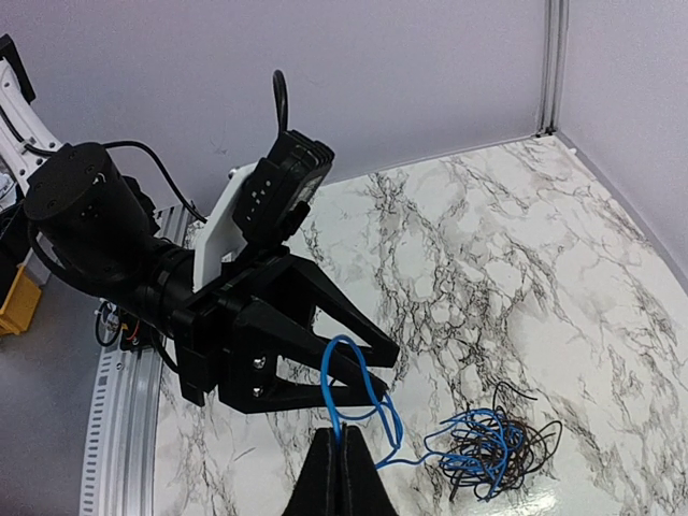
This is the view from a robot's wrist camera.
Input: How far into the scene is the spot at pixel x=199, y=71, counting from the camera (cm)? Answer in JSON.
Output: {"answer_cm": 51.4}
Input: Is the spot at pixel x=646, y=208 or the spot at pixel x=431, y=56 the nearer one? Answer in JSON.
Output: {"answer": "spot at pixel x=646, y=208"}
Input: How far away from the viewer does the spot at pixel x=546, y=109 sit (cm)? Answer in JSON.
Output: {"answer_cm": 61.3}
Input: How far off is the spot at pixel x=15, y=257 from whoever took this picture (cm)? Answer in JSON.
Output: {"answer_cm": 56.2}
Input: Which is more close to camera, the spot at pixel x=163, y=147 or the spot at pixel x=94, y=331? Answer in JSON.
Output: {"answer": "spot at pixel x=94, y=331"}
